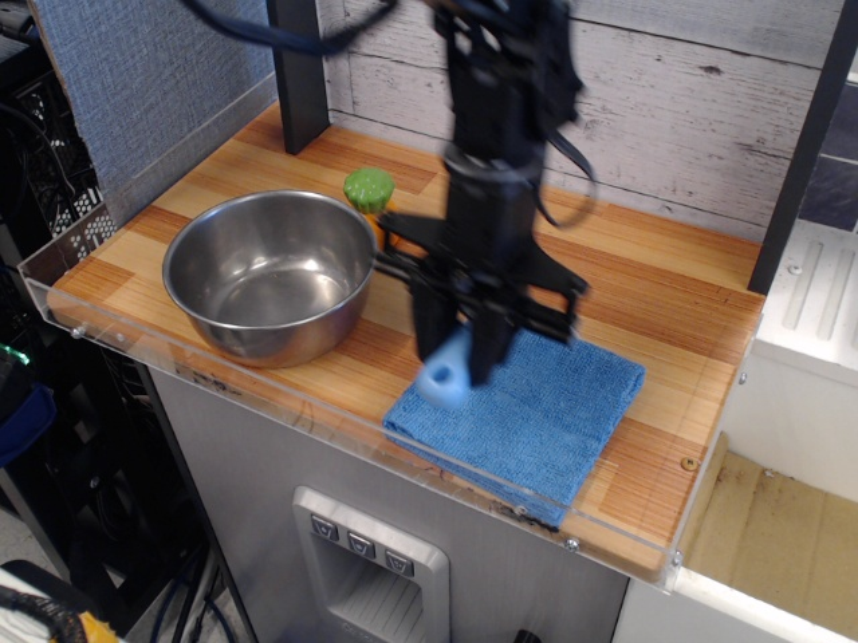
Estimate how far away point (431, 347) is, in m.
0.389
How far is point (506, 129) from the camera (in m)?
0.312
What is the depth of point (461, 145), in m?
0.327
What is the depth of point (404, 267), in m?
0.382
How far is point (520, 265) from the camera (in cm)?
35.3
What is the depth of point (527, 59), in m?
0.331
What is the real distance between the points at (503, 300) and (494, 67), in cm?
9.8
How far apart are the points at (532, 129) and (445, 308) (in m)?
0.104
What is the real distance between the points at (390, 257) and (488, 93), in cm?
10.2
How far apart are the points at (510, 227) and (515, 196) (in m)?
0.015
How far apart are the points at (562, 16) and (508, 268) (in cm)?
10.5
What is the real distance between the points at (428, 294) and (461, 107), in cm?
8.9
